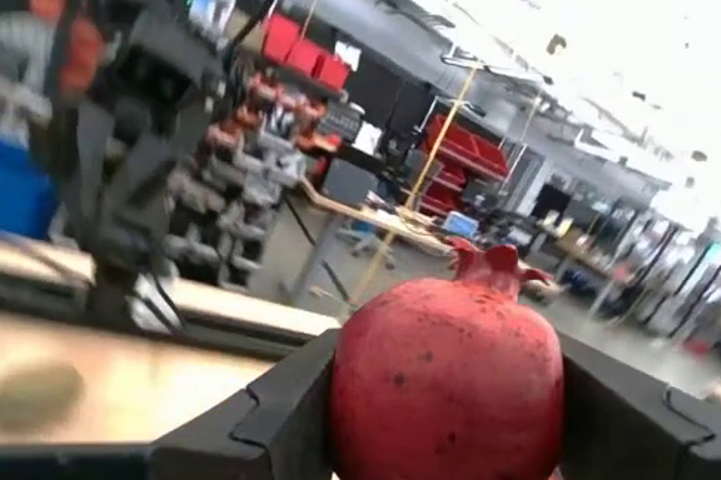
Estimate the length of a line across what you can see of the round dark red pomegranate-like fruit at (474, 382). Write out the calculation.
True size ≈ 4.1 cm
Edge pixels: (331, 382), (563, 382)
Size in the image = 563 - 331 = 232 px
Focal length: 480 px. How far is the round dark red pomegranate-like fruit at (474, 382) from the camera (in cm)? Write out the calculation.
Depth = focal length · true size / size in the image = 480 · 4.1 / 232 = 8.5 cm
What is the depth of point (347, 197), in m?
2.368
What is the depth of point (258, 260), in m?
2.436
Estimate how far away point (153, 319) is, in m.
0.604
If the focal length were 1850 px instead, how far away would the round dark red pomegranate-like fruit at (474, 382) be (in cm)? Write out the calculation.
Depth = focal length · true size / size in the image = 1850 · 4.1 / 232 = 32.7 cm
